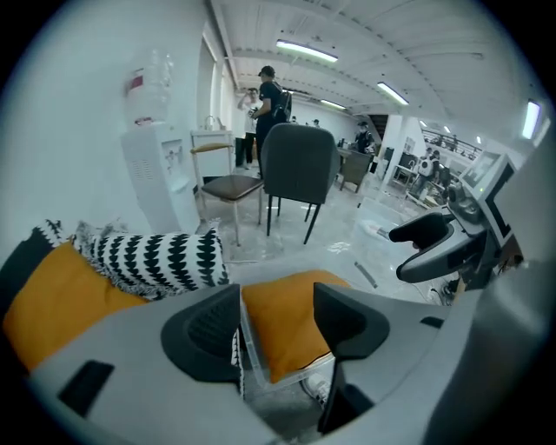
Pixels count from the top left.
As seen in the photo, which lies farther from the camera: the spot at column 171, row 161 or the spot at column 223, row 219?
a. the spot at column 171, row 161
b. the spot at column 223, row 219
b
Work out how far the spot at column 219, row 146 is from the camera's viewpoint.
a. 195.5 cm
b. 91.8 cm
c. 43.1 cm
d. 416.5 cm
b
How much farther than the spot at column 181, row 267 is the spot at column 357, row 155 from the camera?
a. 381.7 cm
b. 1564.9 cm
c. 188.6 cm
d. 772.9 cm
c
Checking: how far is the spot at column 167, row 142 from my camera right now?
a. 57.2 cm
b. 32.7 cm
a
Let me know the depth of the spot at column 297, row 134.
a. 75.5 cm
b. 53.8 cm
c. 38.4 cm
b
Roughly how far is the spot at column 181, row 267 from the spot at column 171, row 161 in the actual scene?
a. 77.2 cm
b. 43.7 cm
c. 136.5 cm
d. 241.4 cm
a
